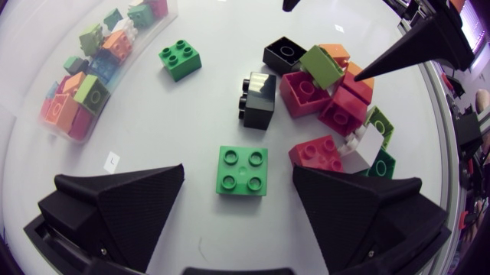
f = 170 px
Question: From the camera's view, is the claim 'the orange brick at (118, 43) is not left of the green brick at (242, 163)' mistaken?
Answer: yes

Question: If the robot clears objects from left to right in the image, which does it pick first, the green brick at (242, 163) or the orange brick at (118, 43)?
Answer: the orange brick

